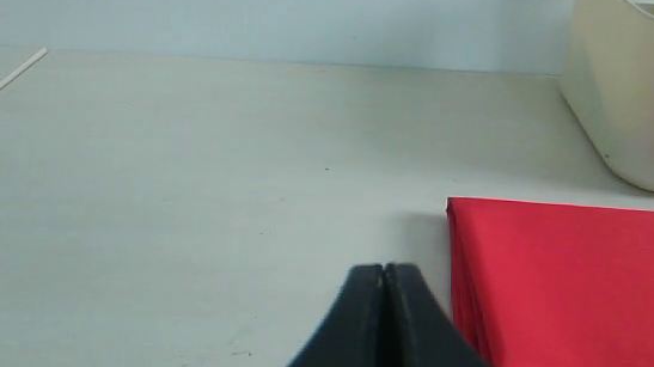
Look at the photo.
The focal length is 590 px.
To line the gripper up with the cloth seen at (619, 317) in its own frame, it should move 5.3 inches to the right and 5.4 inches down.
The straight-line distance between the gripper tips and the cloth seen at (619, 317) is 10.4 inches.
